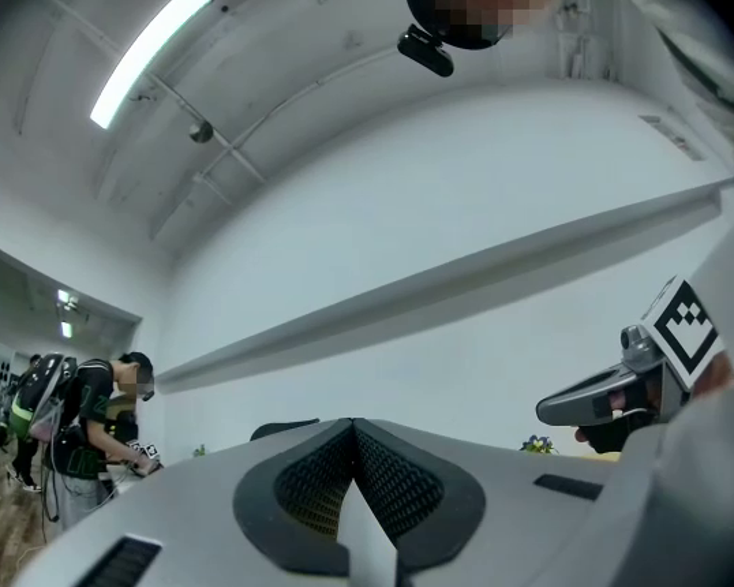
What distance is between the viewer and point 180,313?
4.638ft

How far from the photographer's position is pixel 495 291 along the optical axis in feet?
2.417

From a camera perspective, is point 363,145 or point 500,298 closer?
point 500,298

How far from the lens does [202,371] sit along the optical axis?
1209 mm

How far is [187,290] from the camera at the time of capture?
152.6cm

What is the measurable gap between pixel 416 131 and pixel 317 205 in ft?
2.614

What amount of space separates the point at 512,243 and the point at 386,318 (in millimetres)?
557

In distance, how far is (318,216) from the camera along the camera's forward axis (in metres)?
1.101

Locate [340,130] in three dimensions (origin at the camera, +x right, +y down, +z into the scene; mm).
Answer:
(-204, -1400, 1532)

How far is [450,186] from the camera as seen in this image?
33.14 inches

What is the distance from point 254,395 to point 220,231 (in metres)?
1.610

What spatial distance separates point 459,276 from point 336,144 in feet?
4.768

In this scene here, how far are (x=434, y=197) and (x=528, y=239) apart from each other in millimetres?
413

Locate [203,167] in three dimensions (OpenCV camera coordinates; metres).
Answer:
(-1.480, -1.226, 1.460)

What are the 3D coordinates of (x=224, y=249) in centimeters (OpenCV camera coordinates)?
(-115.9, -38.9, 147.0)

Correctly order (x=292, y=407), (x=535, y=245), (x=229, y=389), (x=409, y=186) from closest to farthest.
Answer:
(x=535, y=245), (x=292, y=407), (x=409, y=186), (x=229, y=389)

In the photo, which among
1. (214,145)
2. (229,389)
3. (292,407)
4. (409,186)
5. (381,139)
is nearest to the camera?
(292,407)

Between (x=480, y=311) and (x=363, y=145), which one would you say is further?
(x=363, y=145)

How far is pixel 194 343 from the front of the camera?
1.127 meters

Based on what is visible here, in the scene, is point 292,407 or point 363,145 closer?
point 292,407

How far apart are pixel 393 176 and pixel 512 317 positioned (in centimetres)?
85.7

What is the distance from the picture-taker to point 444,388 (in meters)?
0.661

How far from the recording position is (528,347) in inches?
23.97
